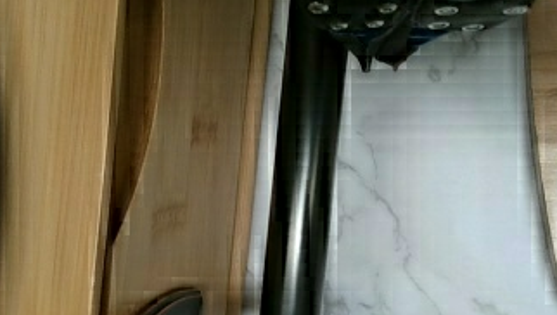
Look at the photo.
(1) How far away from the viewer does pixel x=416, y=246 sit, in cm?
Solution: About 23.0 cm
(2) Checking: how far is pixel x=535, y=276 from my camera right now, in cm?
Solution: About 21.7 cm
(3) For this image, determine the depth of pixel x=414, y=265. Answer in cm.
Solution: About 23.1 cm
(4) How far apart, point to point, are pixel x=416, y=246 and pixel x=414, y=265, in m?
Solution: About 0.008 m
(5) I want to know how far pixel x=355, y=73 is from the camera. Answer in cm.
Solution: About 23.9 cm
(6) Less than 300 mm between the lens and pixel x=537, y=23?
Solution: Yes
